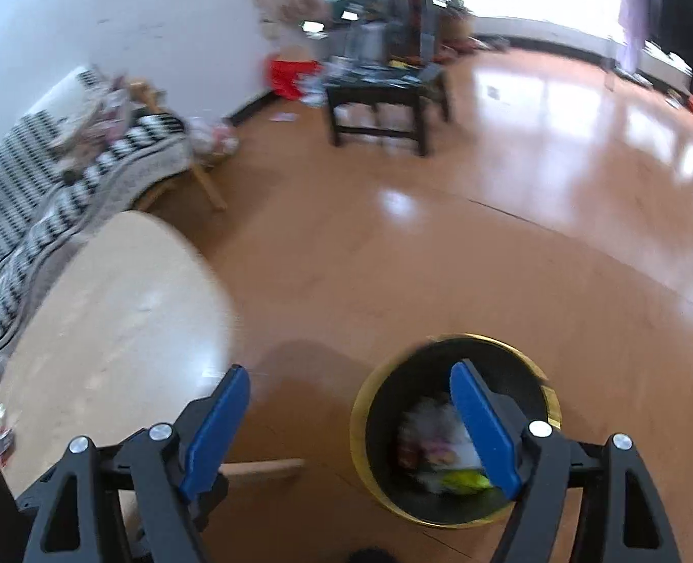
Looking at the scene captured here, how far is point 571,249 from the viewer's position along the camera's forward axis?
0.687 meters

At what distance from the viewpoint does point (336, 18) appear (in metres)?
1.620

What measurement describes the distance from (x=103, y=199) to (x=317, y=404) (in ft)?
2.822

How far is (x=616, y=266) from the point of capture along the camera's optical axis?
2.029ft

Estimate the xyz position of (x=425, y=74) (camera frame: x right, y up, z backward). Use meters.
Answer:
(0.278, 0.740, -0.917)

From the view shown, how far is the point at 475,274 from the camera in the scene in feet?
2.376

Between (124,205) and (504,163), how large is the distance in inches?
50.00

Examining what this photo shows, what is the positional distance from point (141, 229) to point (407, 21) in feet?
5.035

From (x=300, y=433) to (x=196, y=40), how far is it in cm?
196.3

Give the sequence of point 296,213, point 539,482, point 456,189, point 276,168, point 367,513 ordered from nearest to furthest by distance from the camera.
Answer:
point 539,482 < point 367,513 < point 456,189 < point 296,213 < point 276,168

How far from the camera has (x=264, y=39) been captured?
155.3cm

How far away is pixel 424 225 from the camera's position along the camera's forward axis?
85.7cm

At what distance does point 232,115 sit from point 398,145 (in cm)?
117.8

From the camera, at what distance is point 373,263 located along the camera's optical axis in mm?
821

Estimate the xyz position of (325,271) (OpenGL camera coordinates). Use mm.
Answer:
(-56, 26, -846)

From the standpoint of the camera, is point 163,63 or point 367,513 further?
point 163,63

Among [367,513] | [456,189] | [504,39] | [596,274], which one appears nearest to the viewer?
[367,513]

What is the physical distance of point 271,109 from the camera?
1772mm

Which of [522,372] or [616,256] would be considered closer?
[522,372]

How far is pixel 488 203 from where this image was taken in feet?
2.787

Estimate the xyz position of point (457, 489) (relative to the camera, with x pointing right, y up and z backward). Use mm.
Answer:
(185, -348, -417)

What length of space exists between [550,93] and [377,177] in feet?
4.058

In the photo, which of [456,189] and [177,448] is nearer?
[177,448]
